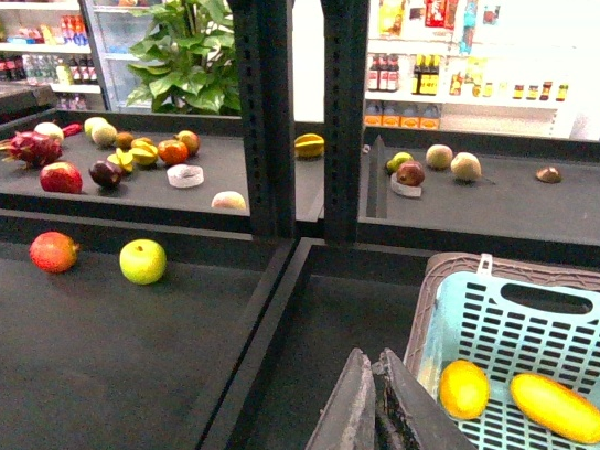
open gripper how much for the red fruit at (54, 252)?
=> My estimate is 8.7 cm.
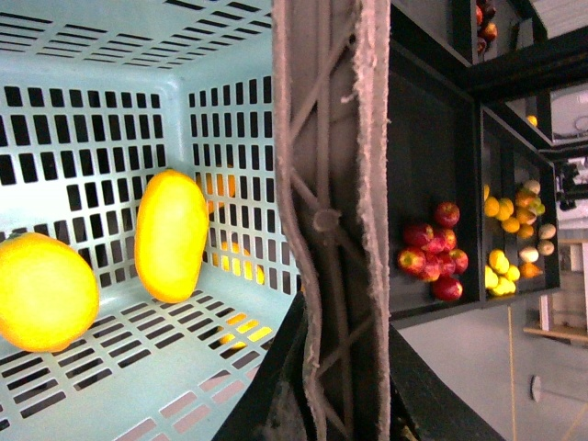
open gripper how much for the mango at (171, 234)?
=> My estimate is 5.8 cm.
